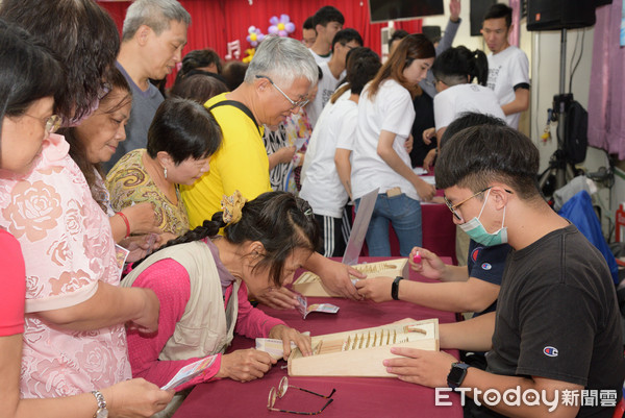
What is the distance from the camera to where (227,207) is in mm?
1490

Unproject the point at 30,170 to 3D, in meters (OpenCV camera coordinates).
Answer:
(-0.45, -0.06, 0.89)

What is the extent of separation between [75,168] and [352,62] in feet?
8.46

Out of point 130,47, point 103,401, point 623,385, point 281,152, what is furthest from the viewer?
point 281,152

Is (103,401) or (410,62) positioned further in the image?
(410,62)

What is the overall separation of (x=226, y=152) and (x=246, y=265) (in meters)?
0.44

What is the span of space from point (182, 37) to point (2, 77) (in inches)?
64.8

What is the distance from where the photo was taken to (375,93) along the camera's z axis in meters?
2.93

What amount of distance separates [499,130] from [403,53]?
1.68 metres

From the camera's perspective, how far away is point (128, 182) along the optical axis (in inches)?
71.2

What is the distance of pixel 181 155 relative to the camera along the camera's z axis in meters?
1.78

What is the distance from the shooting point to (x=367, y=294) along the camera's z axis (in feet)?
5.91

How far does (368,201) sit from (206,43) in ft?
27.1

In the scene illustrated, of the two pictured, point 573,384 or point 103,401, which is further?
point 573,384

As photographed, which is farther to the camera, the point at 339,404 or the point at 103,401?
the point at 339,404

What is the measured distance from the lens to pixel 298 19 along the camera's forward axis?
29.8 feet

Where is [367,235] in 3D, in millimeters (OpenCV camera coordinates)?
(294, 140, 3029)

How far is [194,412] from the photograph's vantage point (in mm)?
1220

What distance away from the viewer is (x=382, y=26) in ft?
29.7

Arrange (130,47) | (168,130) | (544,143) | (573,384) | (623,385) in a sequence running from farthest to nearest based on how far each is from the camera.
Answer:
1. (544,143)
2. (130,47)
3. (168,130)
4. (623,385)
5. (573,384)

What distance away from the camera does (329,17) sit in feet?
15.6

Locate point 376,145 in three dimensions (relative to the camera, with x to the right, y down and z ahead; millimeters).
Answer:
(336, -333, 2947)

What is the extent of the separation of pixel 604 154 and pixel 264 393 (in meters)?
4.26
